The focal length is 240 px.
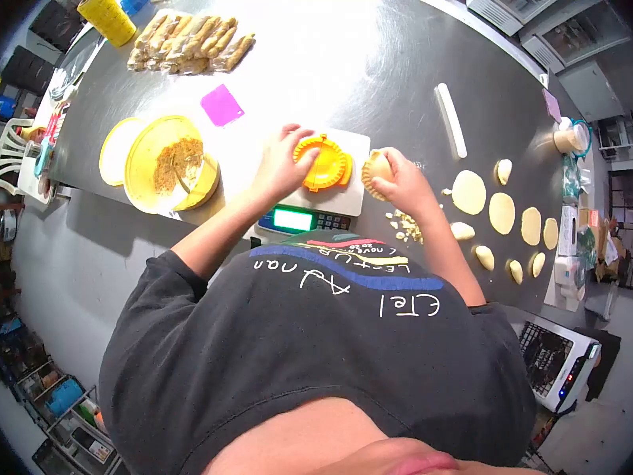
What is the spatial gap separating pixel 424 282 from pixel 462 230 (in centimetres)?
43.6

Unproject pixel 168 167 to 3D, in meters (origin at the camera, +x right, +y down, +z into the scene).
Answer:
(-0.342, -0.161, 0.468)

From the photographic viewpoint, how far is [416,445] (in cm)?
7.7

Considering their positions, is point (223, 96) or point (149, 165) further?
point (223, 96)

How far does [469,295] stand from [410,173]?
0.207 metres

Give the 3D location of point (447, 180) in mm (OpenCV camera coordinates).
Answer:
(338, -150, 554)

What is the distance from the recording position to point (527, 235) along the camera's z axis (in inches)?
22.97

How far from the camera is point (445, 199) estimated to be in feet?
1.829

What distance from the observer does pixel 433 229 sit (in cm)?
31.4

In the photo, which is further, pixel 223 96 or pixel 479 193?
pixel 479 193

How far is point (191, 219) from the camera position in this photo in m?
0.534

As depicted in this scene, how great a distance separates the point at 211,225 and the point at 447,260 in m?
0.336

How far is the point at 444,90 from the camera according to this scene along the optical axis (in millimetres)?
522

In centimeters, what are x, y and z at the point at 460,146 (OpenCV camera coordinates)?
(38.7, -24.9, 54.0)

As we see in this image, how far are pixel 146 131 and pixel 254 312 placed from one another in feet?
1.454

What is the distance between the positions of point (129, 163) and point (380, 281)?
1.634ft

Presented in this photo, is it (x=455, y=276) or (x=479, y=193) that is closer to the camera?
(x=455, y=276)

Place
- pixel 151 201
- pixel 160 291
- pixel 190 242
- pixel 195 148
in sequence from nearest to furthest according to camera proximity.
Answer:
pixel 160 291, pixel 190 242, pixel 151 201, pixel 195 148

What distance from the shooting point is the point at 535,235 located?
584mm

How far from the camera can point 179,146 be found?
465 mm

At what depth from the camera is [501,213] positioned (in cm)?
56.4

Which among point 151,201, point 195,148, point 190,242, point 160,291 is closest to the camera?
point 160,291

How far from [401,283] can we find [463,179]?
0.500 metres
